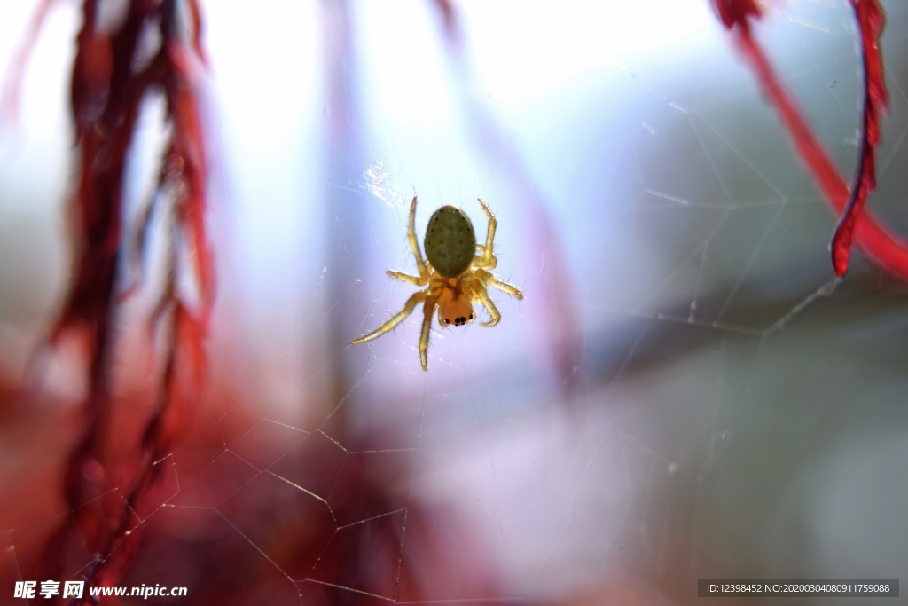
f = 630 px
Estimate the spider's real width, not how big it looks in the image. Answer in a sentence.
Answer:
That'd be about 0.8 cm.
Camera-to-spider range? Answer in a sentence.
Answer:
It's 4.0 cm away.
